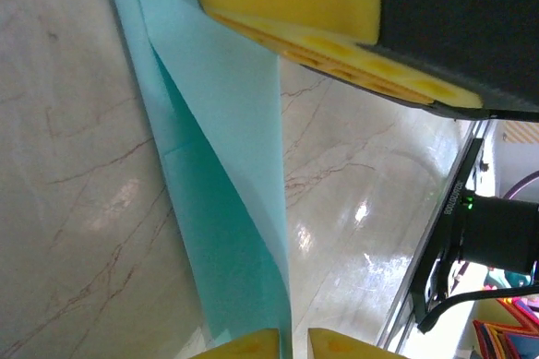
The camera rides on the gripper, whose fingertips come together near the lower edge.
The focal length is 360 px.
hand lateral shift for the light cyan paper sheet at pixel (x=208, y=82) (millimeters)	left 19
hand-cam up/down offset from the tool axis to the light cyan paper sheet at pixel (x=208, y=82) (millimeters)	up 63
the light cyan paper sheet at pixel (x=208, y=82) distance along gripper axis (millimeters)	16
